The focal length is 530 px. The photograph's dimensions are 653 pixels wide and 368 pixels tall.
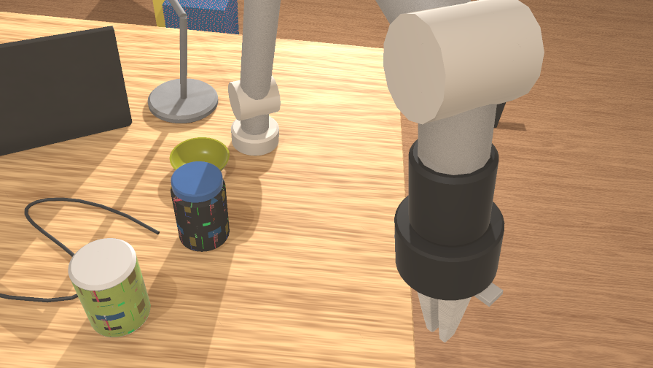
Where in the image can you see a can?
[110, 286]

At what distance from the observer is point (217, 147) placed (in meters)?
0.898

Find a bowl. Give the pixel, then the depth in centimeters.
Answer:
(200, 152), 90.2 centimeters

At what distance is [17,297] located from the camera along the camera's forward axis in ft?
2.246

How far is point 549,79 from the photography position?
263.3 cm

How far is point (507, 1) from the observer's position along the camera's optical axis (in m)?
0.306

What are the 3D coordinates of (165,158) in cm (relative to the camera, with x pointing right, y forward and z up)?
(-27.3, 89.6, 4.4)

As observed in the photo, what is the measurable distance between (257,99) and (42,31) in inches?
24.50

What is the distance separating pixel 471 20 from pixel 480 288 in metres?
0.208

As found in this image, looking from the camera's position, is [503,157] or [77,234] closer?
[77,234]

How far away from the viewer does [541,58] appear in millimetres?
302

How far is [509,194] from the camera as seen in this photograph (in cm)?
203.0

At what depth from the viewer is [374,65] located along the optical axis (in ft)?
3.772

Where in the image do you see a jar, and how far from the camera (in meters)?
(200, 206), 0.693 meters

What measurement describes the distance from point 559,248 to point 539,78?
1.110 m

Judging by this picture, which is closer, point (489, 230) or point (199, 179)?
point (489, 230)

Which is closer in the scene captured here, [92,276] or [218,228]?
[92,276]

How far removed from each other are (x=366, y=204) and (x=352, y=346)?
25.0 cm

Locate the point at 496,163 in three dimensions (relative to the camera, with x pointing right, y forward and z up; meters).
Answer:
(0.113, 0.352, 0.014)

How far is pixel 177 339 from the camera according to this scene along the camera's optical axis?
2.180 feet
